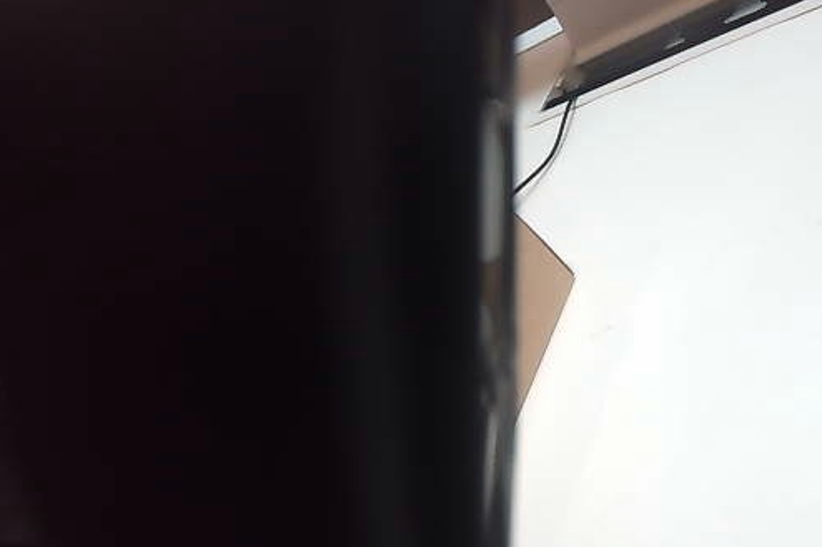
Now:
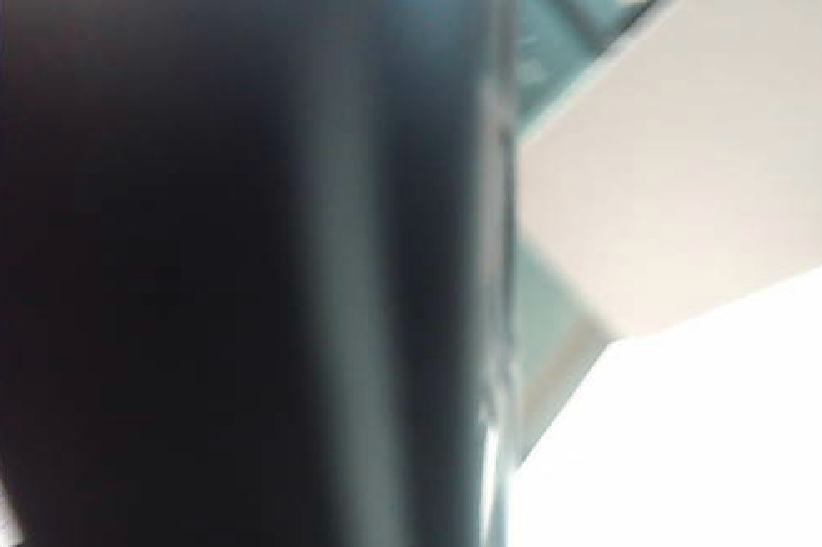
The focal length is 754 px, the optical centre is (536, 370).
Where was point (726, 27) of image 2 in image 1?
out of view
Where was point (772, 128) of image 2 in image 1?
out of view
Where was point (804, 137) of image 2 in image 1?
out of view
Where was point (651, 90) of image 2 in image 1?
out of view
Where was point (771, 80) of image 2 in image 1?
out of view
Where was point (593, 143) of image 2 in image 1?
out of view
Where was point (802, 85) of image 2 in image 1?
out of view
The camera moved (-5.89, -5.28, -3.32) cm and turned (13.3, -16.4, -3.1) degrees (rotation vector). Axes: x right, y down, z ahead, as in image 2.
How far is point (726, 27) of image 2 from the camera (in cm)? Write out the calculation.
Same point in image 1: out of view, so can't triangulate
Depth ≈ 68.3 cm
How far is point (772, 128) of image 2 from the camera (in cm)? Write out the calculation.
Same point in image 1: out of view, so can't triangulate
Depth ≈ 73.5 cm
